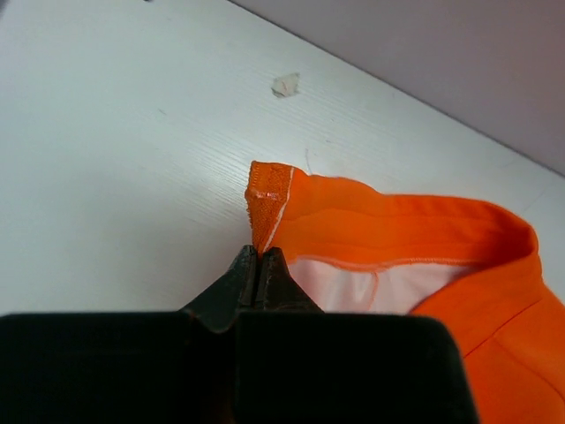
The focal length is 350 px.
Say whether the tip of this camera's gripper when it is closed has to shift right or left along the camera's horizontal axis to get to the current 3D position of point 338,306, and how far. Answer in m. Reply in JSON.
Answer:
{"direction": "right", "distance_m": 0.066}

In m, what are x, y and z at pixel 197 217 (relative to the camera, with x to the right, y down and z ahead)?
(-0.076, 0.002, 0.335)

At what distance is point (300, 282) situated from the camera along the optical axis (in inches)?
13.03

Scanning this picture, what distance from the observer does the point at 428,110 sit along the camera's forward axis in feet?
1.179

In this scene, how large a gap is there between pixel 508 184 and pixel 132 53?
408 millimetres

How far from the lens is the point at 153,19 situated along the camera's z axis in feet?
1.107

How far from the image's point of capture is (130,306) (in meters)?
0.327

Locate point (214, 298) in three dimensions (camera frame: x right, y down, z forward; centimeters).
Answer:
(-1.6, 2.1, 8.8)

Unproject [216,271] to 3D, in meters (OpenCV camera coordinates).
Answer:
(-0.057, 0.054, 0.335)

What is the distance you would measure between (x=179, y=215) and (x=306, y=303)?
26.9cm

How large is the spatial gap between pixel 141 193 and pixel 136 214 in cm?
2.0

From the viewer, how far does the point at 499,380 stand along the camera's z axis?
1.106 ft

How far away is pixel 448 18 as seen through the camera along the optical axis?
25.1 centimetres

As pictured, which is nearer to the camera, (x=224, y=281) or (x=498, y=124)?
(x=224, y=281)

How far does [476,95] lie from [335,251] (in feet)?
0.629

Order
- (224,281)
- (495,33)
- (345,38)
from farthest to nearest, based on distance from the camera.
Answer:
(345,38) → (495,33) → (224,281)

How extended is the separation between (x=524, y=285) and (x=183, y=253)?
340mm

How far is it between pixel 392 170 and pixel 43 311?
36.3 centimetres

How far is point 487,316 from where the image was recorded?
1.121 ft

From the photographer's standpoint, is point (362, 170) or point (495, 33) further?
point (362, 170)

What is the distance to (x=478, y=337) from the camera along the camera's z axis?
34.0 cm

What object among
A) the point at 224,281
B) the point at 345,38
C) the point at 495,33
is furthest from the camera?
the point at 345,38

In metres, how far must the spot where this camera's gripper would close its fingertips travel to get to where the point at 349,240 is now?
0.195

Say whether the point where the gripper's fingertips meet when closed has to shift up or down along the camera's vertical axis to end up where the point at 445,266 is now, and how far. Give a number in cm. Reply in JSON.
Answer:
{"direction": "down", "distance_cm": 3.5}

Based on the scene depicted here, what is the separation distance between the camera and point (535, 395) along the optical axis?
0.333 m

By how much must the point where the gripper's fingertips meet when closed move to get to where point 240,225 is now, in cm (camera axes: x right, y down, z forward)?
(-2.9, -0.7, 19.0)
